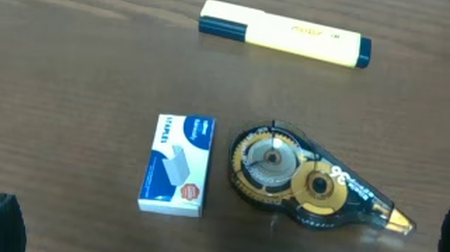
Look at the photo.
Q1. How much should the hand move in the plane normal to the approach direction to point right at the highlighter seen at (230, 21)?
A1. Right: 0.002 m / down: 0.040 m

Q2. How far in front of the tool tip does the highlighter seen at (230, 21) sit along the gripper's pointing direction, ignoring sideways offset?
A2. Approximately 0.217 m

